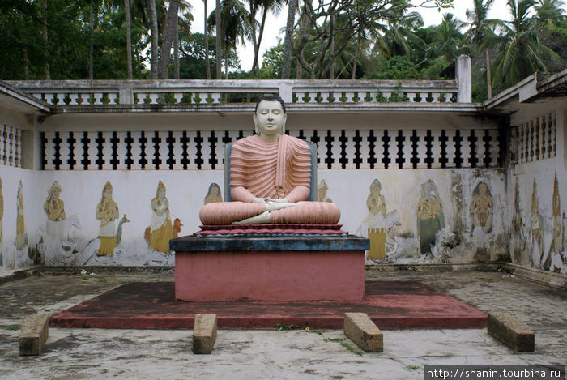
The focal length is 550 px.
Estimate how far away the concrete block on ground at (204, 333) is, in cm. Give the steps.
Endpoints: (205, 313), (204, 354)
Real span ≈ 33.3 cm
Span in the image = sqrt((205 - 204)^2 + (354 - 313)^2) = 41 px
Depth = focal length * real span / span in the image = 550 * 33.3 / 41 = 446.7 cm
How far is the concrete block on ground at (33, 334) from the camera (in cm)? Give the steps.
Endpoints: (34, 314), (34, 355)
Real span ≈ 33.7 cm
Span in the image = 355 - 314 = 41 px
Depth = focal length * real span / span in the image = 550 * 33.7 / 41 = 452.1 cm
